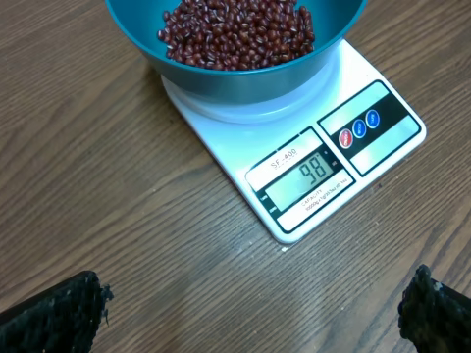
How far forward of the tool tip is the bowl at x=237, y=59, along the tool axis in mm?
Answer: 176 millimetres
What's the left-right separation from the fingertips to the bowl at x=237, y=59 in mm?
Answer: 15 millimetres left
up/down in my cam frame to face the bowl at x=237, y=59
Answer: up
